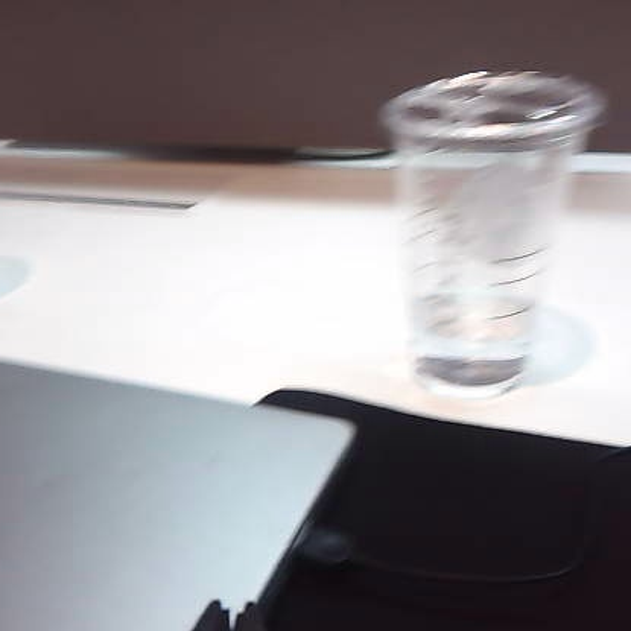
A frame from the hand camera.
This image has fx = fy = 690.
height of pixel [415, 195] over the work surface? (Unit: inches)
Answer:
Pixel [415, 195] is 4.5 inches above the work surface.
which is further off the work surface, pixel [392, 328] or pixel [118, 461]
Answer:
Of pixel [392, 328] and pixel [118, 461], pixel [118, 461] is higher.
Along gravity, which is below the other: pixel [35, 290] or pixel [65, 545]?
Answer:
Of pixel [35, 290] and pixel [65, 545], pixel [35, 290] is lower.
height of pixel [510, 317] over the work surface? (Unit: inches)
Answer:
Relative to the work surface, the height of pixel [510, 317] is 1.9 inches.
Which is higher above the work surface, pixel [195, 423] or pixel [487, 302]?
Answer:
The one that's higher is pixel [487, 302].
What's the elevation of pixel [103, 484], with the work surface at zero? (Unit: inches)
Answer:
Relative to the work surface, the height of pixel [103, 484] is 1.0 inches.
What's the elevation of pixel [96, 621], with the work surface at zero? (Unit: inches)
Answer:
Measured up from the work surface, pixel [96, 621] is at 1.0 inches.
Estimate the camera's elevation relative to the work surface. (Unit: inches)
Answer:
The camera is 8.9 inches above the work surface.
